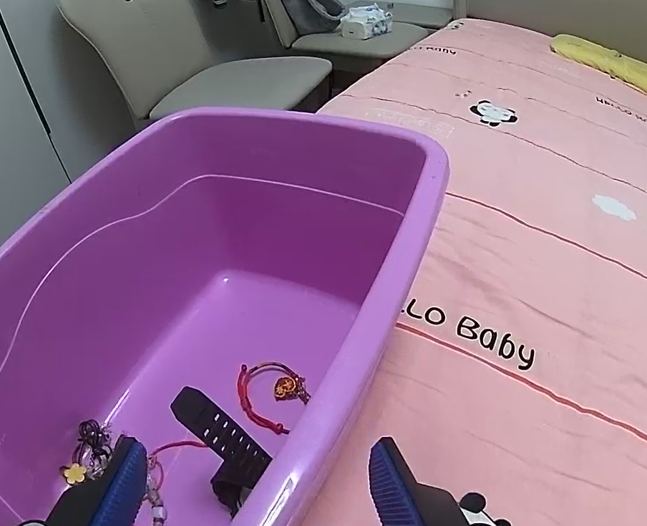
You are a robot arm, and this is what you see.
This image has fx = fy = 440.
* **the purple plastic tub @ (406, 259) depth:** 8.1 in.
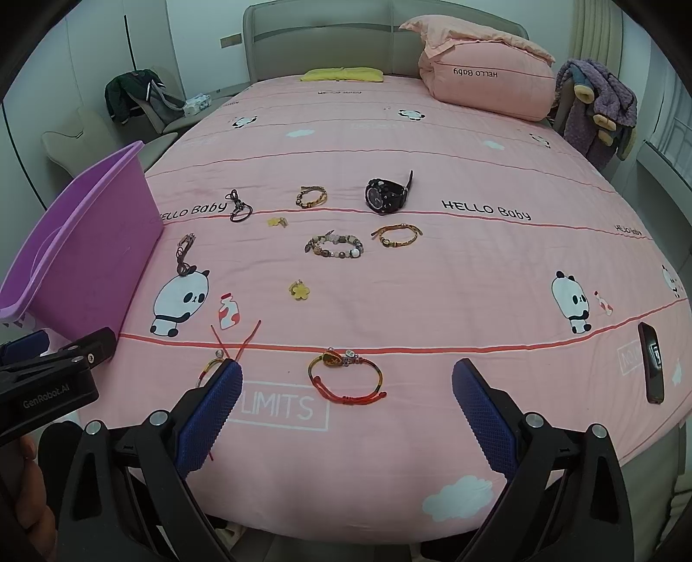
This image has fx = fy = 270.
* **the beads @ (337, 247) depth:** 14.5 in.
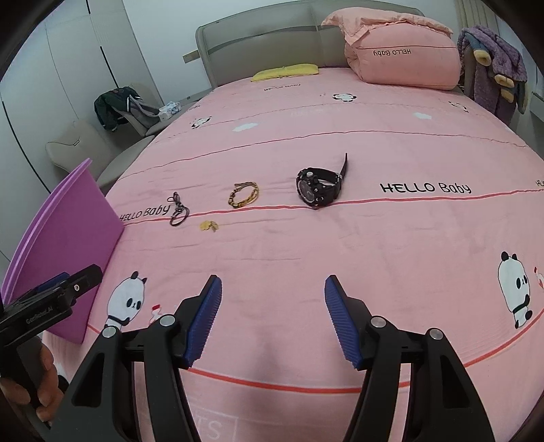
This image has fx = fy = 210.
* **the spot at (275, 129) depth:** 20.6 in.
